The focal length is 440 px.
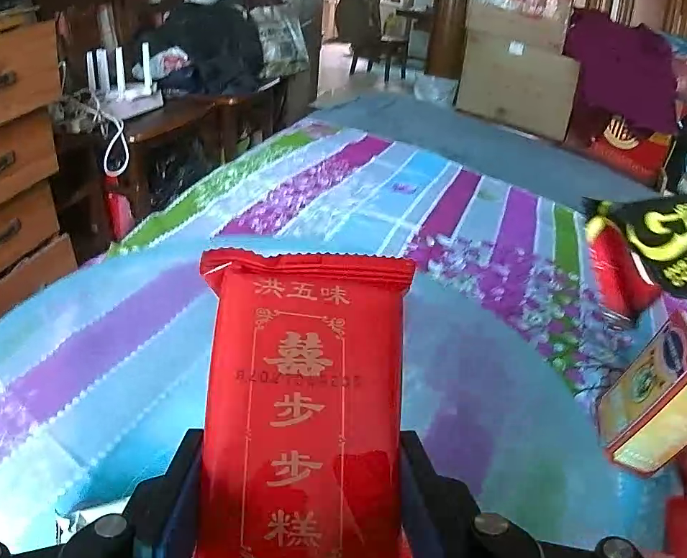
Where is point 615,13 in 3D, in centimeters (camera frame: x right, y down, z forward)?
(123.1, -122.4, 144.0)

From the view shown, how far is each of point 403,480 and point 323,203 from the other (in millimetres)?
534

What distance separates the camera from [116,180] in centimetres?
117.2

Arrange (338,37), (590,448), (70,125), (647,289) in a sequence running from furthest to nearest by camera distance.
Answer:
(338,37) > (70,125) > (590,448) > (647,289)

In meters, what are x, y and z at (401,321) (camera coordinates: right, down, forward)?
(0.016, 0.012, 0.124)

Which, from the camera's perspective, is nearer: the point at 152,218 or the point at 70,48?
the point at 152,218

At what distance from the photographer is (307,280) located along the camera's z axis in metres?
0.122

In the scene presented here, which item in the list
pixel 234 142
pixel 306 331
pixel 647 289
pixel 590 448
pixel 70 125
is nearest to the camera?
pixel 647 289

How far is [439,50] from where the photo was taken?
1782 millimetres

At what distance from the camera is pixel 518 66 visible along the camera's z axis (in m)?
1.400

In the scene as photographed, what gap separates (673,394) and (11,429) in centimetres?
52.8

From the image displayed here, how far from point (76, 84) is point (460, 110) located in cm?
134.9

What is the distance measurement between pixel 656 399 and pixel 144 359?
436 mm

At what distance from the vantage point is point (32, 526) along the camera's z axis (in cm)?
20.4

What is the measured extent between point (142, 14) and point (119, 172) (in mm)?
791

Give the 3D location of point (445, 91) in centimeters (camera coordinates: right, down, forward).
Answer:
(43.7, -79.5, 172.2)

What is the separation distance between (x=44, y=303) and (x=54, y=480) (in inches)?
5.12

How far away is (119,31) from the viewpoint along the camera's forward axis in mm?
1245

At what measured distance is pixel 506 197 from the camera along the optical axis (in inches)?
29.74

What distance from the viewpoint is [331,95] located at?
326.4 cm

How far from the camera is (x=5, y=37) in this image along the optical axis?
1.802 ft

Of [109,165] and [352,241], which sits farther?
[109,165]

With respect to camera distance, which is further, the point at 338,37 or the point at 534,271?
the point at 338,37
